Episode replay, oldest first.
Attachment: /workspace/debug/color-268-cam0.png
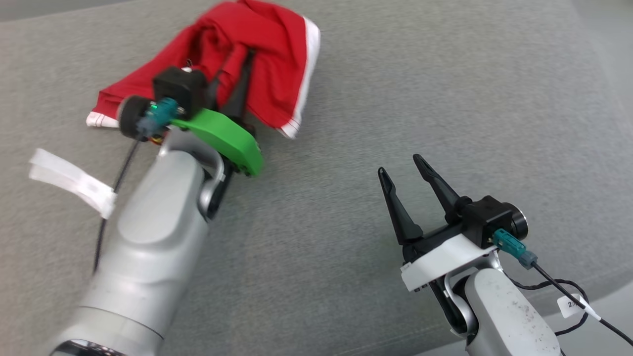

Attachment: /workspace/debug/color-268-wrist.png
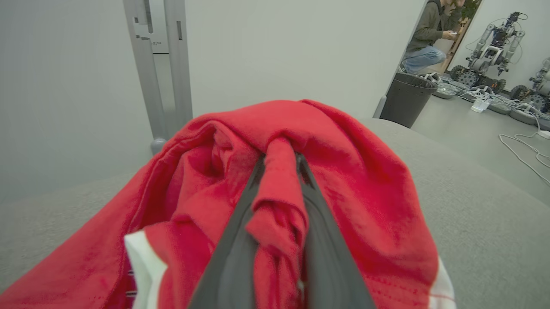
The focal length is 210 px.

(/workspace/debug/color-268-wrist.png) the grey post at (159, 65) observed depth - 17.1 inches.
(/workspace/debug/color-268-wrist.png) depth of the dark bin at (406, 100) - 46.2 inches.
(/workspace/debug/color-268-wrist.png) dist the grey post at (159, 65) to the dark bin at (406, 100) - 48.6 inches.
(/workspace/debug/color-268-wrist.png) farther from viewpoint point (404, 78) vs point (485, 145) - Point (485, 145).
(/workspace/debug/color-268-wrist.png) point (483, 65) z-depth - 101.2 inches.
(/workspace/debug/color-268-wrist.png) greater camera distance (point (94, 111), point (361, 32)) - Point (361, 32).
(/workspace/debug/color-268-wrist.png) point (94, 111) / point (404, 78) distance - 56.7 inches.
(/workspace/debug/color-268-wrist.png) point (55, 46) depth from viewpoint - 12.8 inches.
